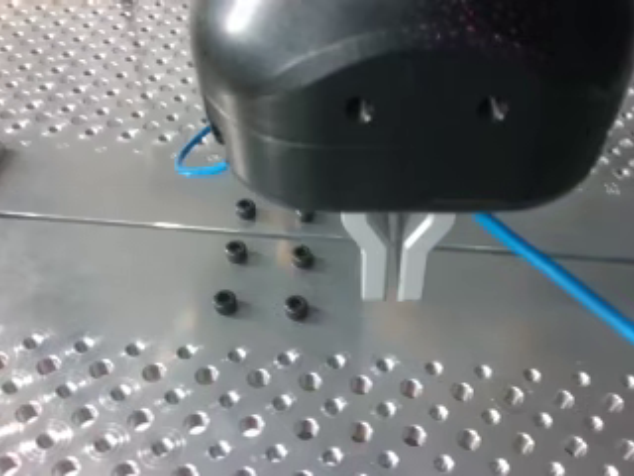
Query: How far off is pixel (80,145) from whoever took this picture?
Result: around 33.4 cm
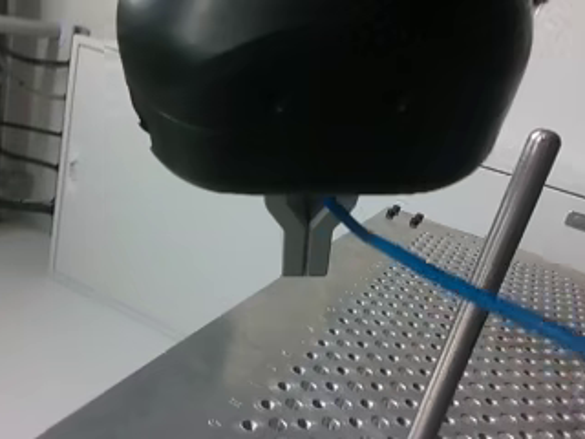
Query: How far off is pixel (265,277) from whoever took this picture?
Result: around 135.5 cm
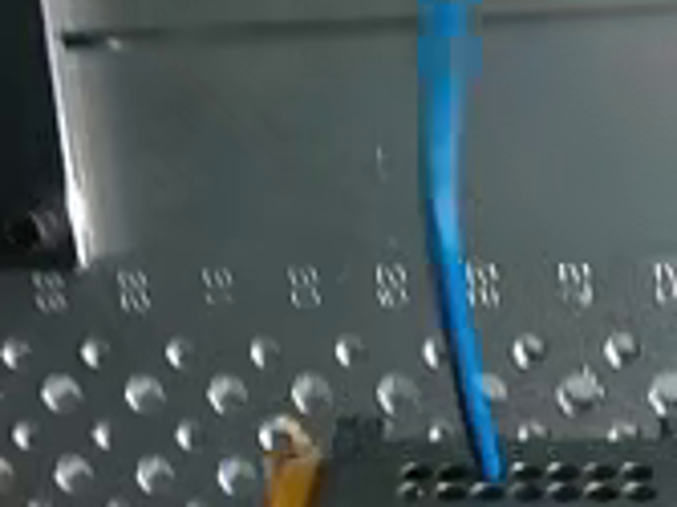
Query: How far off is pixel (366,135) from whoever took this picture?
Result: around 25.9 cm
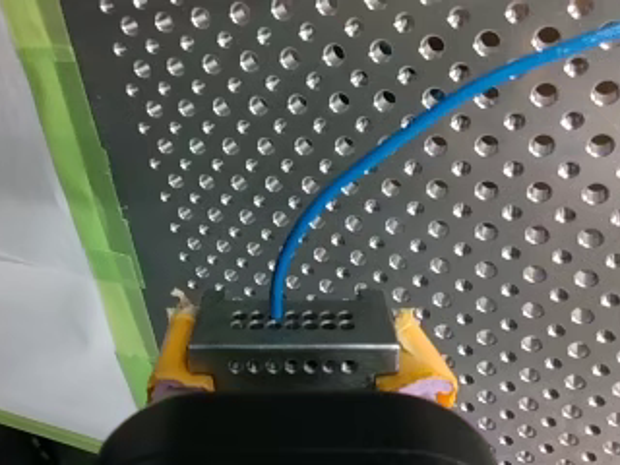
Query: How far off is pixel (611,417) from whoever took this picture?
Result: around 28.6 cm
